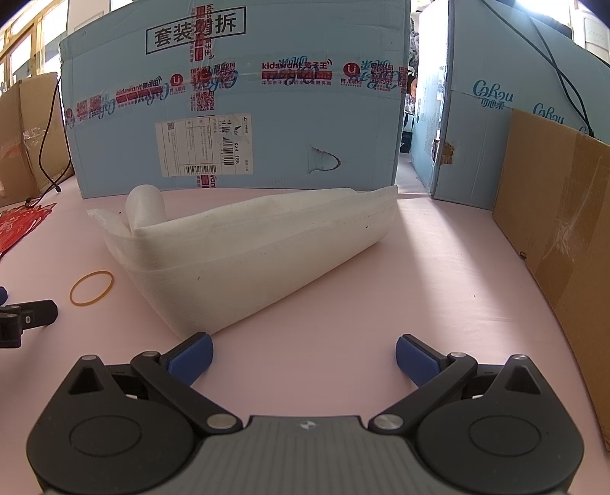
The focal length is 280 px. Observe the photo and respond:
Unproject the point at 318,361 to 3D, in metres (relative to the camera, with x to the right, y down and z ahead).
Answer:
(0.006, 0.047, 0.147)

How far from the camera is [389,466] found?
0.139 ft

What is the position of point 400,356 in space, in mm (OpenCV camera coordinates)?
(48, 43, 137)

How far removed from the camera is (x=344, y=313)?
0.573 feet

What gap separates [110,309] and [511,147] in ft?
1.321

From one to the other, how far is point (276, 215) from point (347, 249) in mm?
61

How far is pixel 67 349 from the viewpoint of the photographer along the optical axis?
0.444ft

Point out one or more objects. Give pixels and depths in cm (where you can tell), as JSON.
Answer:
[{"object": "white fabric shopping bag", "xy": [243, 251], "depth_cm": 13.2}, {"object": "band", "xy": [91, 288]}]

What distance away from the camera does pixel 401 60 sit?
226 mm

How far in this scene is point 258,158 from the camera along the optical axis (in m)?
0.312

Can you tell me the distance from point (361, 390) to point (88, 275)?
0.236 m

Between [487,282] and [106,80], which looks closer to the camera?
[487,282]

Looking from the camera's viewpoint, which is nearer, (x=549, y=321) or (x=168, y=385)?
(x=168, y=385)

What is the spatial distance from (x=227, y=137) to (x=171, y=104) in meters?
0.086

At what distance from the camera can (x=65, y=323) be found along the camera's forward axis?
0.153 m

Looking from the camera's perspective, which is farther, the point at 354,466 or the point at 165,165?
the point at 165,165

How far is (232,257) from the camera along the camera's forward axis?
0.426ft

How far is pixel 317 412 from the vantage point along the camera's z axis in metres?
0.123
